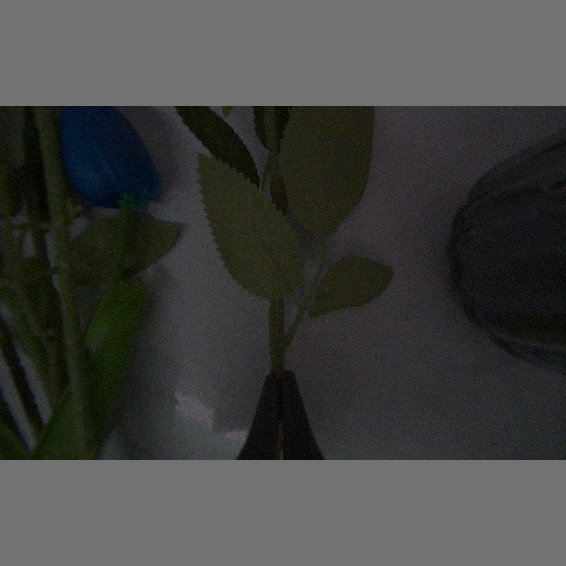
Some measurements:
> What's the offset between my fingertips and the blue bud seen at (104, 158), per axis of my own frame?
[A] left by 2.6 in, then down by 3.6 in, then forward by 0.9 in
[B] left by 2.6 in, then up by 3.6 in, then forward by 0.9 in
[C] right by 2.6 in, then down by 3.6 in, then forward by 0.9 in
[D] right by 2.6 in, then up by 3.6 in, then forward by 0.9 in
B
